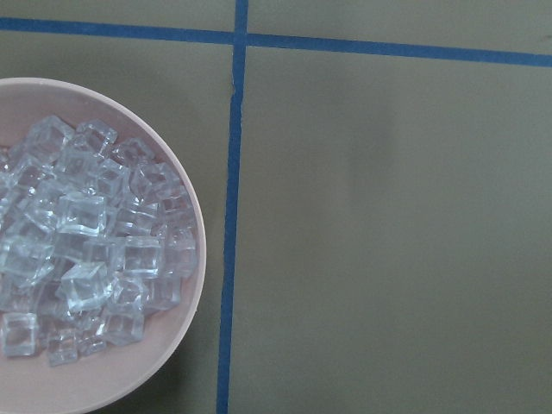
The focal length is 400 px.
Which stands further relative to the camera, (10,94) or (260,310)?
(260,310)

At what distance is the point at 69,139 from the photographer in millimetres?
279

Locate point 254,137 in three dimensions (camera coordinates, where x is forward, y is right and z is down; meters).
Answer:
(0.332, -0.018, -0.057)

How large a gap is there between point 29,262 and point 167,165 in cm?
11.6

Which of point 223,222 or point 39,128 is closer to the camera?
point 39,128

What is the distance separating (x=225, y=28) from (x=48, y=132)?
0.157 metres

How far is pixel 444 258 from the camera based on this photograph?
1.136 feet

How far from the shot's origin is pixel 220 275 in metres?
0.336

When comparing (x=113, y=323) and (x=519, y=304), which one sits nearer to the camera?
(x=113, y=323)

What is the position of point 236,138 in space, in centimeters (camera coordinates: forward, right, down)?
(33.1, -3.3, -5.6)

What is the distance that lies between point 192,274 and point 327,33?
0.222 m

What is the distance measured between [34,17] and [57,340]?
0.826 feet

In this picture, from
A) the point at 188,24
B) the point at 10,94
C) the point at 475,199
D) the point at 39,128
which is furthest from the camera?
the point at 475,199

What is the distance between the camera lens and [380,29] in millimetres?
332

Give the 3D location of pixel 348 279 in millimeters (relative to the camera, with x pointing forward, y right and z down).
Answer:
(342, 62, 63)

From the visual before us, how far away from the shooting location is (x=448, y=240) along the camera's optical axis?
345mm

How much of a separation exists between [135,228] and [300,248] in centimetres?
13.5

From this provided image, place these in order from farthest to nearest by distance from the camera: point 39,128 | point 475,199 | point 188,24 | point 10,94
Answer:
point 475,199, point 188,24, point 39,128, point 10,94

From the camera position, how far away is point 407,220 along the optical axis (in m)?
0.342

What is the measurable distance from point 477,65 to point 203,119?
0.773 ft

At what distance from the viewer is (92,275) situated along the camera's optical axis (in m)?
0.278

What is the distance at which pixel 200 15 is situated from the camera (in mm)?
324

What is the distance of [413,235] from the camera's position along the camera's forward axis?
0.343 metres
